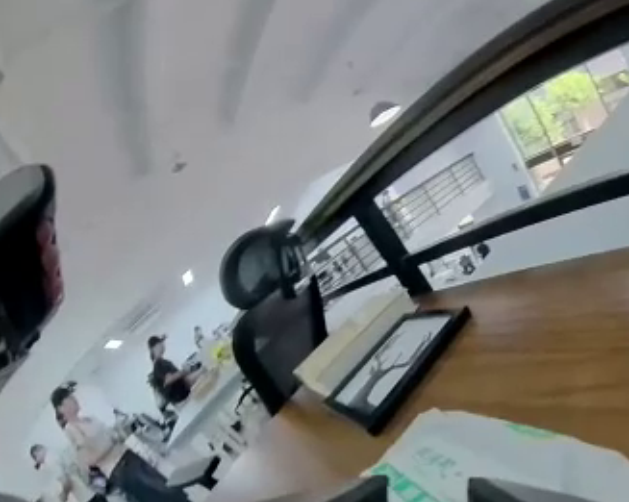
The spot at (x=199, y=143) appears at a camera distance of 187 inches.
The straight-line distance between the spot at (x=379, y=122) and the spot at (x=235, y=341) is 176 inches.
Between the spot at (x=297, y=118) and the spot at (x=187, y=470), the object deeper in the scene is the spot at (x=297, y=118).
Measured from the camera, the spot at (x=349, y=383) is 15 inches away.
The estimated depth of the spot at (x=379, y=122) from the camera is 173 inches.
The spot at (x=235, y=341) appears at a camera distance of 23 inches.
The depth at the spot at (x=489, y=347) is 9 inches.
